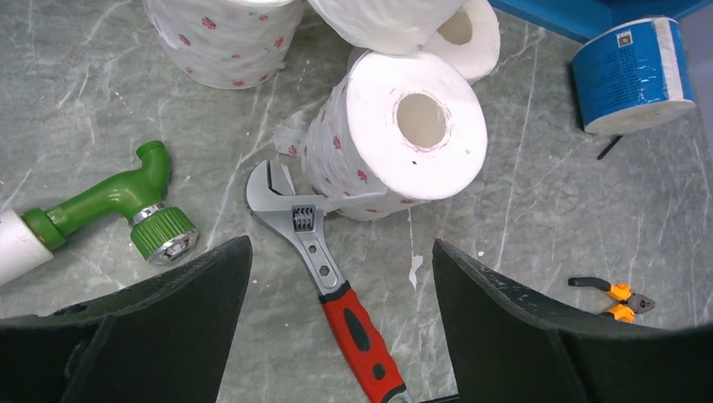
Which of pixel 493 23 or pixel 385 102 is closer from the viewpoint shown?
pixel 385 102

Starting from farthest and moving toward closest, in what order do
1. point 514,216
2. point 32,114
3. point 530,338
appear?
point 514,216 > point 32,114 > point 530,338

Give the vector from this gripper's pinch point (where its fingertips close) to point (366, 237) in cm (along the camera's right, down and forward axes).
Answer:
(1.6, 1.4, 19.1)

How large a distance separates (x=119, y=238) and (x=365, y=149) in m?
0.193

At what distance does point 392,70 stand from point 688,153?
24.39 inches

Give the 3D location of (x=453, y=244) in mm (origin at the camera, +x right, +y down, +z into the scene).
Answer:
(102, 43, 376)

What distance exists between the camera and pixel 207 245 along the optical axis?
0.941ft

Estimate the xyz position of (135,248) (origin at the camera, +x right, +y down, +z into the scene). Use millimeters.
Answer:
(-163, 33, 268)

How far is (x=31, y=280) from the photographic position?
241 mm

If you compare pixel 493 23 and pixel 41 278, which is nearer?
pixel 41 278

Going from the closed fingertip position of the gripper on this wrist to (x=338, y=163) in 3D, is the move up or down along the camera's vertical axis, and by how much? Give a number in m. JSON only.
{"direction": "up", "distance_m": 0.046}

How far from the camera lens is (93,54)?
0.279 metres

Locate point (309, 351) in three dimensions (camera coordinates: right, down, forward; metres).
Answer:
(-0.038, 0.124, 0.303)

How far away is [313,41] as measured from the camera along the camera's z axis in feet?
1.166

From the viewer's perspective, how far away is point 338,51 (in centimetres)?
36.4

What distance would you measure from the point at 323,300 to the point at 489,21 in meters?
0.276

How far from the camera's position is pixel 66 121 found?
0.867 ft

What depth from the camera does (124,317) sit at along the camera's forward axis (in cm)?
6.8

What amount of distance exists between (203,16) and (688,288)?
2.265ft

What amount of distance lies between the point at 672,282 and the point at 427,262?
408mm

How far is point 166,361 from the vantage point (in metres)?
0.082

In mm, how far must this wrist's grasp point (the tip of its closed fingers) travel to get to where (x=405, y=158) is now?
104

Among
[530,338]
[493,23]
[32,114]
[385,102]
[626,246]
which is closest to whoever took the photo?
[530,338]

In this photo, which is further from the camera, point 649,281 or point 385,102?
point 649,281

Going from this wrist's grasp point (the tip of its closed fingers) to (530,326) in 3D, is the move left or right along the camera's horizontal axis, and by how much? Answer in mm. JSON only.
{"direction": "right", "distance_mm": 40}

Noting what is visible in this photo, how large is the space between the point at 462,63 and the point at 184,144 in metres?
0.232

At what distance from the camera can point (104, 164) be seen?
10.60 inches
